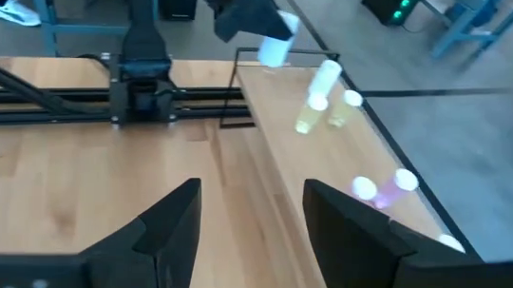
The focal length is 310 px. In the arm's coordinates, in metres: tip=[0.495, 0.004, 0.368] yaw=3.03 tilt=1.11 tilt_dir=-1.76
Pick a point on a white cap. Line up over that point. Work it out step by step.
White cap: at (362, 186)
Where the gripper would land: below the image
Offset right in the image ≈ 0.176 m
Offset up in the image ≈ 0.136 m
Image right, in the arm's axes = (cos(yaw), sin(yaw)) = (cos(3.03), sin(3.03)) = (-0.994, 0.111)
Image up, in the arm's axes = (-sin(yaw), cos(yaw)) = (-0.111, -0.994)
Move = offset right × image right + offset up × image up = 0.176 × (-0.994, 0.111) + 0.136 × (-0.111, -0.994) = (-0.190, -0.116) m
New position = tip + move = (0.495, 0.004) + (-0.190, -0.116) = (0.305, -0.112) m
Length of the move = √((-0.190)² + (-0.116)²) = 0.223 m
Lined up to begin with (within 0.02 m)? 0.223 ≥ 0.02, so no
